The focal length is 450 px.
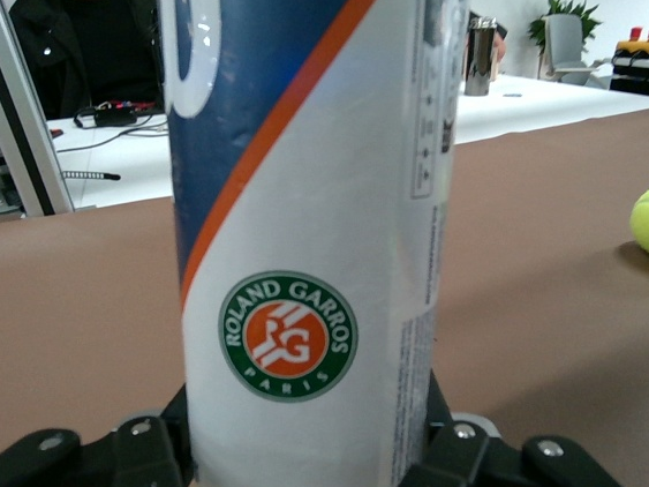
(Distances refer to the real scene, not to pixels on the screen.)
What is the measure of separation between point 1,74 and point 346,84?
51.0cm

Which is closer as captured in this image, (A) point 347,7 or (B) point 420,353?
(A) point 347,7

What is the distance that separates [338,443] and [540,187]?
51.4cm

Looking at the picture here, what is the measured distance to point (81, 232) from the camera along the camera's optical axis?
465 mm

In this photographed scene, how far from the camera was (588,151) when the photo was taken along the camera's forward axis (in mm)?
646

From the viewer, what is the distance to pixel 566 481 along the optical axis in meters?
0.087

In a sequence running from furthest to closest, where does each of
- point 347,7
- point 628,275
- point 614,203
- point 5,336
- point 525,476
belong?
point 614,203, point 628,275, point 5,336, point 525,476, point 347,7

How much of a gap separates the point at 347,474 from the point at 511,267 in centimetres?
31.0

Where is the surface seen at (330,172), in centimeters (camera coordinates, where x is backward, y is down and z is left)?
(-8.2, -1.3, -0.1)

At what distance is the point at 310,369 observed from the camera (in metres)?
0.094

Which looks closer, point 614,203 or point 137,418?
point 137,418

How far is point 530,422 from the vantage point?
230 mm

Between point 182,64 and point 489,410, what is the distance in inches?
9.08

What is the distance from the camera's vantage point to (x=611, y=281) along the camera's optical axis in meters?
0.344

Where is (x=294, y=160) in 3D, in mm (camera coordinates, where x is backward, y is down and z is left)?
(-82, -15, 5)

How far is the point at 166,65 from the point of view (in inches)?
3.49

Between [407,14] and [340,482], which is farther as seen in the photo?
[340,482]

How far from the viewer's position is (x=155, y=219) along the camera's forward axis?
0.497 m

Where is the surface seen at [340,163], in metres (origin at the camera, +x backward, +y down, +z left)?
(-0.082, -0.015, -0.003)

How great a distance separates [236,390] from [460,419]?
2.23 inches

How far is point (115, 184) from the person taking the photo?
67.8 centimetres

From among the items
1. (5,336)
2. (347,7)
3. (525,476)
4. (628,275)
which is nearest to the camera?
(347,7)

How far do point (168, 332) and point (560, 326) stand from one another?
0.897 ft
